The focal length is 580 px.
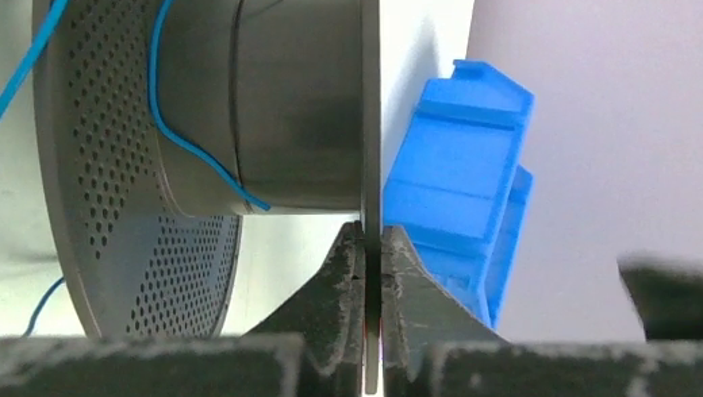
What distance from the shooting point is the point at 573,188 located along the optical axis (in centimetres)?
73.7

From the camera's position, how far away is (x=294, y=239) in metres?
0.40

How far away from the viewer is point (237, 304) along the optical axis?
0.35 meters

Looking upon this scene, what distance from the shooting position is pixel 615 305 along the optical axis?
0.73 m

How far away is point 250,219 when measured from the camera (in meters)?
0.34

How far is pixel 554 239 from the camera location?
0.75 metres

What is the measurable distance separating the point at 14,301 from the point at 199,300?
0.225ft

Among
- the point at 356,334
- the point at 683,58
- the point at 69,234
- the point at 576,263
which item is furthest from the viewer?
the point at 576,263

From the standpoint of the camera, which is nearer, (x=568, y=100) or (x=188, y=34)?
(x=188, y=34)

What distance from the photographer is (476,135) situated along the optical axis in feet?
1.74

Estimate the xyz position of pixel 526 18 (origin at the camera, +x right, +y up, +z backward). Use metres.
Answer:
(0.229, 0.235, -0.734)

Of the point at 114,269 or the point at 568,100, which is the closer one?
the point at 114,269

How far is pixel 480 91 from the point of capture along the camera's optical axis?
0.56 m

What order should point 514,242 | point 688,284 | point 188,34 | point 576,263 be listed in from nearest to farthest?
point 188,34
point 688,284
point 514,242
point 576,263

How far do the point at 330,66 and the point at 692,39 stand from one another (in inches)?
26.02

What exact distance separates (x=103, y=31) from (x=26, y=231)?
4.23 inches

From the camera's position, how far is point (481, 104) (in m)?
0.54

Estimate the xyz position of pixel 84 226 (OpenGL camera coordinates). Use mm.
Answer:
(-59, -6, -132)

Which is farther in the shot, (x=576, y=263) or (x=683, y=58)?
(x=576, y=263)

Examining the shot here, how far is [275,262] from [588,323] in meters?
0.53

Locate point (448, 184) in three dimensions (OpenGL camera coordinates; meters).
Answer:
(0.086, 0.013, -0.509)

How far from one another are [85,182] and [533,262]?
0.71 metres

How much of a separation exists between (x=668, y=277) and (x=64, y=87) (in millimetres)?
240
